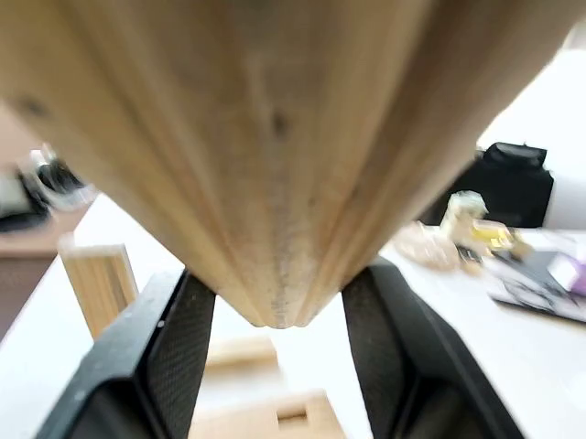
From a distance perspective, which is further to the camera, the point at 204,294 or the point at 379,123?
the point at 204,294

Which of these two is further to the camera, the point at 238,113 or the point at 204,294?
the point at 204,294

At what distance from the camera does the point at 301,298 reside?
0.08m

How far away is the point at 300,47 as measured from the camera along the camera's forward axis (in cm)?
3.3

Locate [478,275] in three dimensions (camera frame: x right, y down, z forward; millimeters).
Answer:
(470, 101, 689)

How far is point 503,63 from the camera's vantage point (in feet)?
0.12

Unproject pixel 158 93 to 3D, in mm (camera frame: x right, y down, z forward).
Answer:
(-17, -19, 37)

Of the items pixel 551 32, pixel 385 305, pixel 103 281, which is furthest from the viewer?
pixel 103 281

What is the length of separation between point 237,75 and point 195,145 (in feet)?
0.04

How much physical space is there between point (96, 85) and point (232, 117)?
17 mm

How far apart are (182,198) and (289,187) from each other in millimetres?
19

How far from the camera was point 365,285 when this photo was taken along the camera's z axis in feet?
0.24

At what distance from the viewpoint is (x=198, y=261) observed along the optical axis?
6.5 cm

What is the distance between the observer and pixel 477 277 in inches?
26.91

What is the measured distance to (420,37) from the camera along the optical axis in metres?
0.03

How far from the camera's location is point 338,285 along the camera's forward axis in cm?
7.8

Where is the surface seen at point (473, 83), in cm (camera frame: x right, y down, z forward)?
(2.6, -2.1, 3.8)

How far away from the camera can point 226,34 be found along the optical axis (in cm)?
3.2

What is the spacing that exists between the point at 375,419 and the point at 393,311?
29 mm

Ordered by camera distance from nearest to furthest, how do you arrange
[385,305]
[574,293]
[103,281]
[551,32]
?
[551,32] < [385,305] < [103,281] < [574,293]

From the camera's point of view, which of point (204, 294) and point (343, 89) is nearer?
point (343, 89)

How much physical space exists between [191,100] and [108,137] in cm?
1.4
